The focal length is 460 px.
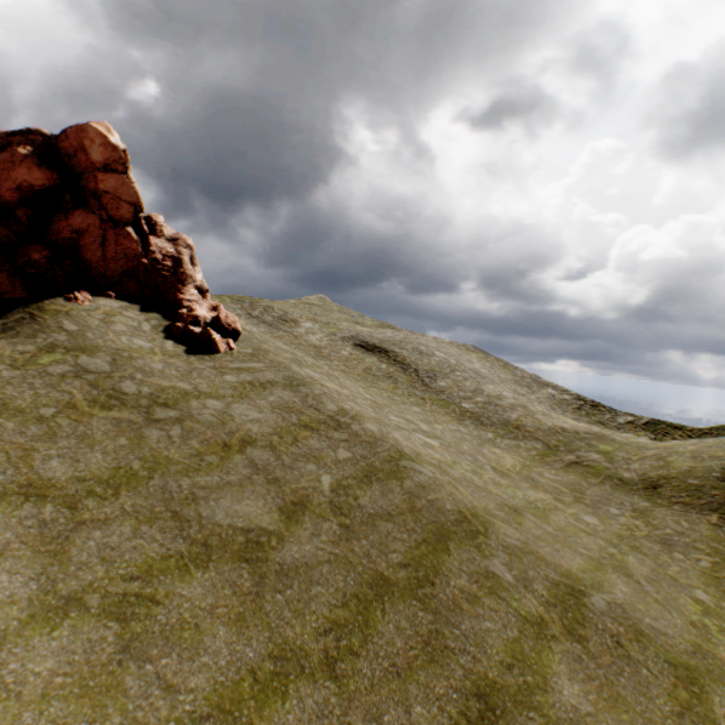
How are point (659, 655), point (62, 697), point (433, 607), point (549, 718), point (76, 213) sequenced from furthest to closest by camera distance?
point (76, 213) → point (659, 655) → point (433, 607) → point (549, 718) → point (62, 697)

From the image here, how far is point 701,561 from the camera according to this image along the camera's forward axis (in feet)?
66.3

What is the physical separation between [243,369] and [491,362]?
44732mm

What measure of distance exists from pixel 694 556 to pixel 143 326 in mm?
26082

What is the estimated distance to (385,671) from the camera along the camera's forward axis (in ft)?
33.4

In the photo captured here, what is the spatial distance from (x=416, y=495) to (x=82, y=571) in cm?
958

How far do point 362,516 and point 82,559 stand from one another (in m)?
7.22

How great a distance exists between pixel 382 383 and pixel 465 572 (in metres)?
24.3

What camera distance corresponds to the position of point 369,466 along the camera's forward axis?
16315 millimetres

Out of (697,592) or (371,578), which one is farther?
(697,592)

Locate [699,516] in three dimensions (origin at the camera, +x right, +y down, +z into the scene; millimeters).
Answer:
(16184, 7340, 22824)

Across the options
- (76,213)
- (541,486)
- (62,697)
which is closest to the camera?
(62,697)

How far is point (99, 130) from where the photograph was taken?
2007 centimetres

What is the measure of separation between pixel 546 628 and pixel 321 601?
19.8ft

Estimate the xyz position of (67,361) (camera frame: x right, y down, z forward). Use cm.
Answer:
(-1023, -8, 1577)

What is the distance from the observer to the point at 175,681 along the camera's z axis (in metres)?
8.64

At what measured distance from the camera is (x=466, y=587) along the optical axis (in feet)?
42.0

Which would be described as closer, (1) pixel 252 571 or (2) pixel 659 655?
(1) pixel 252 571

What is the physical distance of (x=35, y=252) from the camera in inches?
758

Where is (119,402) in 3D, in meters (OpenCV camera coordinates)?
(-7.94, 1.28, 14.95)

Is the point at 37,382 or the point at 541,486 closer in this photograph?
the point at 37,382

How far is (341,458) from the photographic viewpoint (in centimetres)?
1637

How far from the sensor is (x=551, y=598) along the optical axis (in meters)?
13.5
